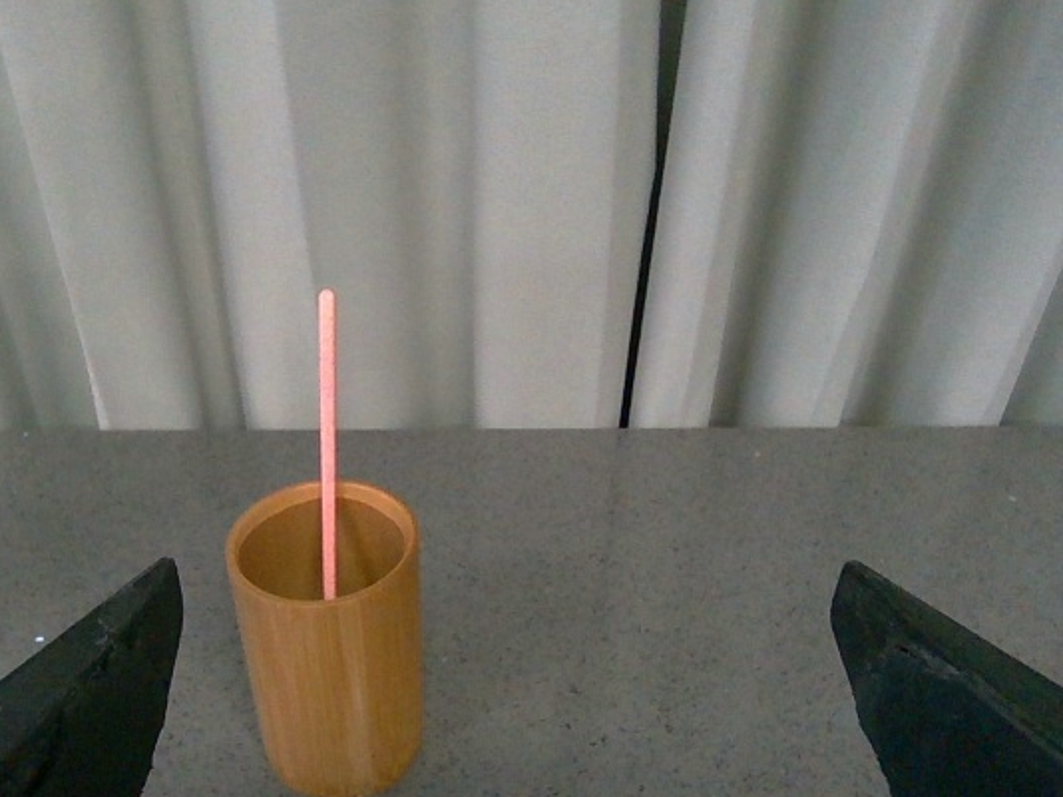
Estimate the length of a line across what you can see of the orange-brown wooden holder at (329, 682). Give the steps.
Real span: about 7.5 cm
Opposite edges: (243, 642), (420, 638)
Span in pixels = sqrt((420 - 243)^2 + (642 - 638)^2) = 177 px
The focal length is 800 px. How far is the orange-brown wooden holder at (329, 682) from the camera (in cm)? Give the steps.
Depth = focal length * real span / span in pixels = 800 * 7.5 / 177 = 33.9 cm
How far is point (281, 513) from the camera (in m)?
0.357
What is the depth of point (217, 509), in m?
0.563
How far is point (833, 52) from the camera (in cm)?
52.6
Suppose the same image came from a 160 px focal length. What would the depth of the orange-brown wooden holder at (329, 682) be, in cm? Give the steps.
Depth = focal length * real span / span in pixels = 160 * 7.5 / 177 = 6.8 cm
